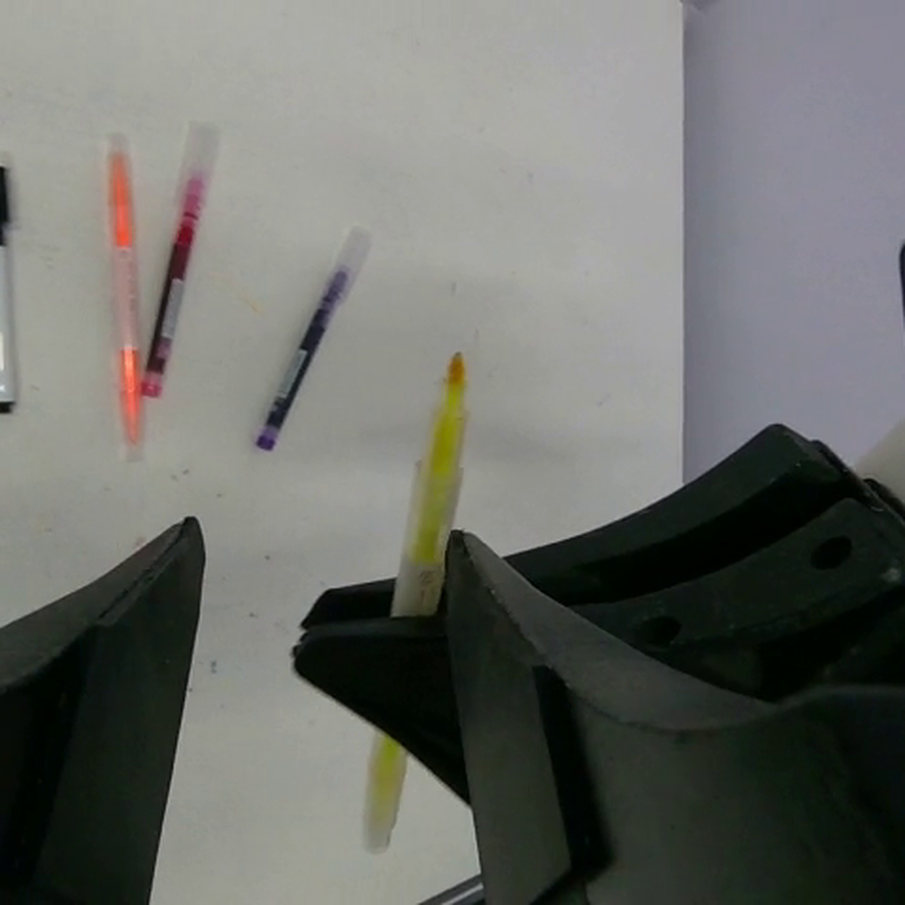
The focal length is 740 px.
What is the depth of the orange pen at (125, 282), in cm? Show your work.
Actual size ≈ 15.3 cm
Edges: (118, 136), (134, 456)
Size in the image = √((134 - 118)² + (456 - 136)²) = 320 px
Distance = focal length × actual size / size in the image = 740 × 15.3 / 320 = 35.4 cm
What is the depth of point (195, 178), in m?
0.374
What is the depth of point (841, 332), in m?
0.601
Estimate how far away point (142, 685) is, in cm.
10.8
